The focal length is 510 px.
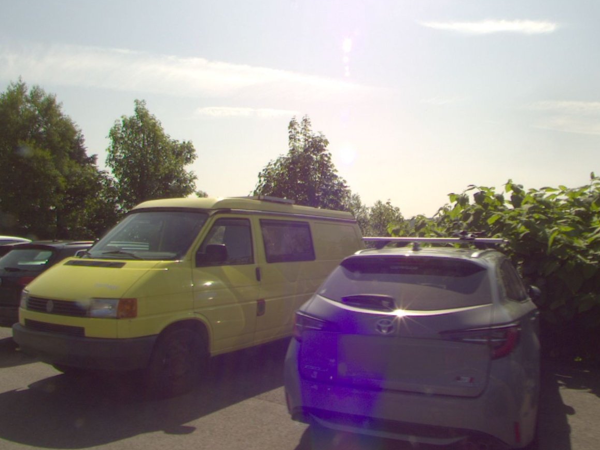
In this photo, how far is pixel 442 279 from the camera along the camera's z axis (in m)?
3.29

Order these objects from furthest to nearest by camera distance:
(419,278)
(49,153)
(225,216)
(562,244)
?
(49,153)
(562,244)
(225,216)
(419,278)

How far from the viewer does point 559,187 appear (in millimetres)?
7976

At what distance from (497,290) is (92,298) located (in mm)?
3452

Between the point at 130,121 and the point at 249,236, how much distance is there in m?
22.6

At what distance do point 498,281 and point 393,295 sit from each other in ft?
2.38

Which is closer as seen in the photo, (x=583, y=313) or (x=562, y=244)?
(x=583, y=313)

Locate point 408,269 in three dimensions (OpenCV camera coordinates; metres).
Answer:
(0.75, 0.30, 3.47)

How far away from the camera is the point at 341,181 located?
14.9 metres

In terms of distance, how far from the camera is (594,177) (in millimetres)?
7654

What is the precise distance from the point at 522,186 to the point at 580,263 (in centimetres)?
191

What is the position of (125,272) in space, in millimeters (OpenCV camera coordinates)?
(-1601, 425, 4858)

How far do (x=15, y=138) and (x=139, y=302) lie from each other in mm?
22817

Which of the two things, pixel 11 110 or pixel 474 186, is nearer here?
pixel 474 186

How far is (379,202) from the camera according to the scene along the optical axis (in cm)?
1541

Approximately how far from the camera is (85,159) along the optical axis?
92.1 feet

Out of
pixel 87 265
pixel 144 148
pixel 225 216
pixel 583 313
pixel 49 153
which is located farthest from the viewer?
pixel 144 148

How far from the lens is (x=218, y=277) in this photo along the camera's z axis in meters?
5.42

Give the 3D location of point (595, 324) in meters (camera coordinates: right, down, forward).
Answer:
(3.72, 1.20, 6.14)

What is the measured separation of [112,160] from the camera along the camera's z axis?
26826 mm

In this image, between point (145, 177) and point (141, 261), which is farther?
point (145, 177)

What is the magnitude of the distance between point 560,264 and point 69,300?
5802 millimetres

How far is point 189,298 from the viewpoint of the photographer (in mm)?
5077
